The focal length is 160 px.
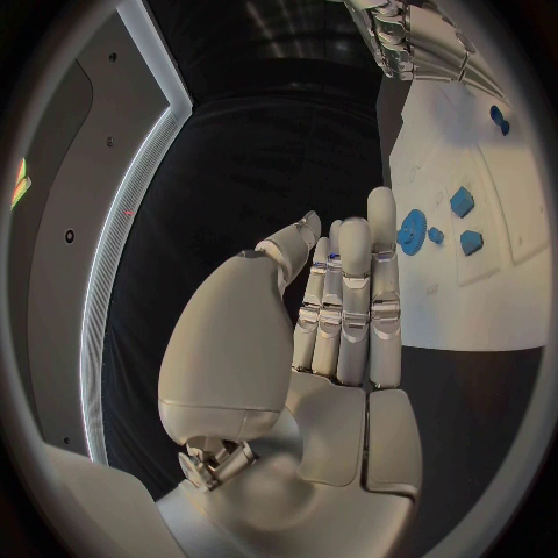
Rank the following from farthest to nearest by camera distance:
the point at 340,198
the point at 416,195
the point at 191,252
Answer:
the point at 191,252 > the point at 340,198 > the point at 416,195

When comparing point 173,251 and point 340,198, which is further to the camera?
point 173,251

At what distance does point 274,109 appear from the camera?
0.821 metres

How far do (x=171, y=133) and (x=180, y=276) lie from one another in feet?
4.533

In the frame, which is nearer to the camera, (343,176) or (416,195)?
(416,195)

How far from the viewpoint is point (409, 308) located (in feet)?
0.636

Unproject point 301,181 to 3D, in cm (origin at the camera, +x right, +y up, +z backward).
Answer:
(9.3, 35.7, -66.8)

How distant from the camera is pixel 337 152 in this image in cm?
65.8

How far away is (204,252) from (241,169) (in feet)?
1.351

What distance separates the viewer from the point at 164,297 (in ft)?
2.431

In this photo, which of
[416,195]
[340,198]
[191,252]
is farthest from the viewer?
[191,252]

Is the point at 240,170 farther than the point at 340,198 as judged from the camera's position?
Yes

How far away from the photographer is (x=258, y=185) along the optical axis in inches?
28.24

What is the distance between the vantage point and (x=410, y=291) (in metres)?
0.198

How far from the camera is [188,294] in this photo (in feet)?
2.302

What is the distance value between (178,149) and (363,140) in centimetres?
143.3

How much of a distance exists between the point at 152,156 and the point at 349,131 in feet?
5.477

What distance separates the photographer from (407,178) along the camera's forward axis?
0.229 metres

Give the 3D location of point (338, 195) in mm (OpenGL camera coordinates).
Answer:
(247, 288, -618)

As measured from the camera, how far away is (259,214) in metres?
0.687

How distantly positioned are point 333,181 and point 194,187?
805 millimetres

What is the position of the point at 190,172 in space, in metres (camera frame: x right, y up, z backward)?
(-0.628, 0.592, -0.892)

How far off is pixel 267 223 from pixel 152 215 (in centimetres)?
95.7
